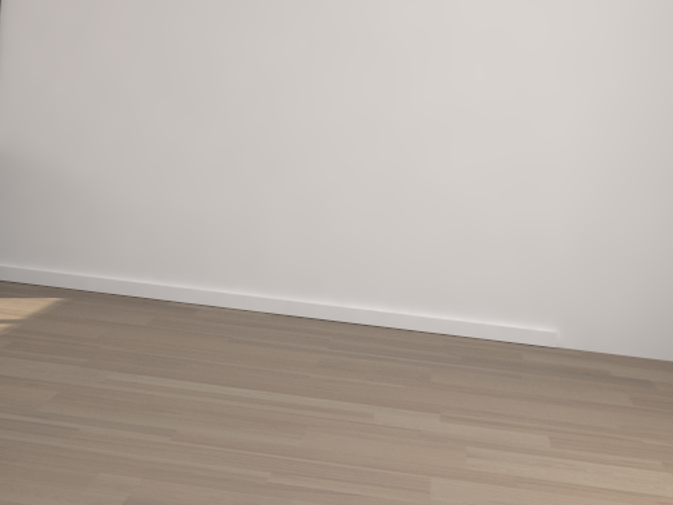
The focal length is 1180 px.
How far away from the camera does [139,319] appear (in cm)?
465

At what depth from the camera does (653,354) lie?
494 cm

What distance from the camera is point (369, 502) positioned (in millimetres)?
2876

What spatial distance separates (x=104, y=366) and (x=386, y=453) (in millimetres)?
1088

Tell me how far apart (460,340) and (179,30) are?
5.74 ft

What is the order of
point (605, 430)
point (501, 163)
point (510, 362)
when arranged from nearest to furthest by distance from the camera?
1. point (605, 430)
2. point (510, 362)
3. point (501, 163)

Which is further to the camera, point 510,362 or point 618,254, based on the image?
point 618,254

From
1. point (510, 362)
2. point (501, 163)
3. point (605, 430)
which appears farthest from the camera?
point (501, 163)

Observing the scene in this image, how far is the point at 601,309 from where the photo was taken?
494 centimetres

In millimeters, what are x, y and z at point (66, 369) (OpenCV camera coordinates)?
(-866, 373, 3791)

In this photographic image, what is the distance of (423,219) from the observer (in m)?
4.96

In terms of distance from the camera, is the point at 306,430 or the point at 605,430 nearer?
the point at 306,430

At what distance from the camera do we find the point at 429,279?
4992 millimetres

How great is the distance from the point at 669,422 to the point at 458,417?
0.74m

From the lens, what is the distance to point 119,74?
197 inches

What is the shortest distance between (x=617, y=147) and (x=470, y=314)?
911 millimetres

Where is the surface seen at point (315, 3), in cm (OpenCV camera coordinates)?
(-9, -104, 489)

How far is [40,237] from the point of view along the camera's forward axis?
5.13 meters

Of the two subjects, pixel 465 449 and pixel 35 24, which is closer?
pixel 465 449

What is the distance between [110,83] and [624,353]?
243 centimetres

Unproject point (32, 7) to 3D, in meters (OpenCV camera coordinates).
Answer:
(-1.31, -1.06, 5.01)

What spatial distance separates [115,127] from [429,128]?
134cm

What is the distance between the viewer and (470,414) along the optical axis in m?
3.77
